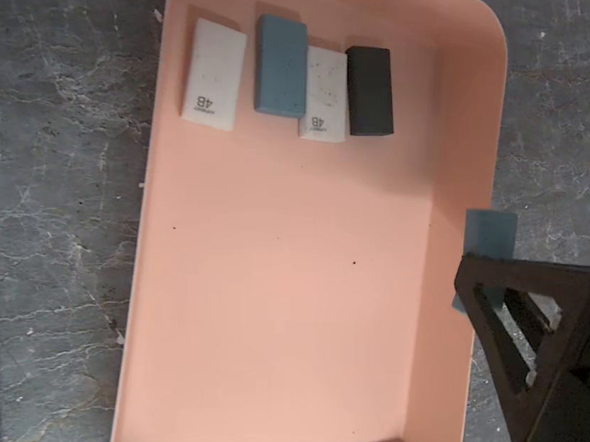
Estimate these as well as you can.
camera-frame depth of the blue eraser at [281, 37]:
237 mm
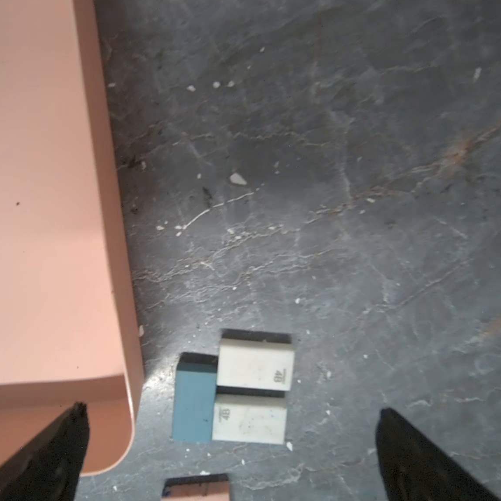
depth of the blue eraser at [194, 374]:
176 mm
